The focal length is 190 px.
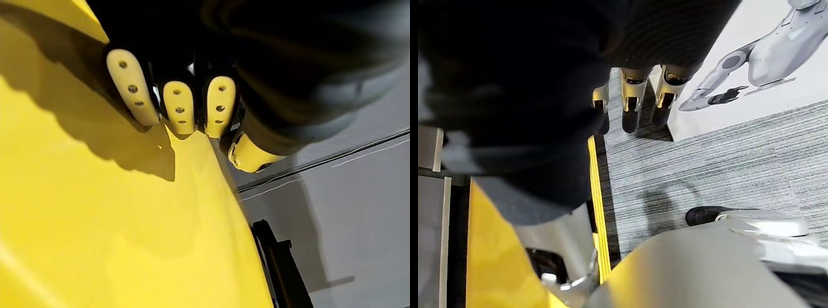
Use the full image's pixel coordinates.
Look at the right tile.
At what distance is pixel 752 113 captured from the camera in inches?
19.17

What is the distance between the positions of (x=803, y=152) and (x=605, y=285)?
0.589 metres

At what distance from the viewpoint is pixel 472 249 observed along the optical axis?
568mm

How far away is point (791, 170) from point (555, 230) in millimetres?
590

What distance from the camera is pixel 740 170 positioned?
1.658 ft

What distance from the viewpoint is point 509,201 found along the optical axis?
61mm

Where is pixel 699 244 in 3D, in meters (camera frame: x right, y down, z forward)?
(0.031, 0.032, 0.074)

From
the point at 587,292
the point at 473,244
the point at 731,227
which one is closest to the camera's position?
the point at 587,292

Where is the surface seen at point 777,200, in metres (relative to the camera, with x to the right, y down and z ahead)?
(0.385, 0.092, 0.460)

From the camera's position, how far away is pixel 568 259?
0.246 feet

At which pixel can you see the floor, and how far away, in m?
[725,160], 0.525 m

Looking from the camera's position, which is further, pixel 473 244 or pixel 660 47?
pixel 473 244

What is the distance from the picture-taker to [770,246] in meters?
0.079

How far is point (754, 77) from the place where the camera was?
35.0cm

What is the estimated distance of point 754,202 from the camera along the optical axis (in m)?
0.479

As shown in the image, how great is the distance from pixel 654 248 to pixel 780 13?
0.325 m

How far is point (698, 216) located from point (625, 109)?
0.454 m

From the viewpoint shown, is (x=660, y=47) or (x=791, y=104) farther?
(x=791, y=104)
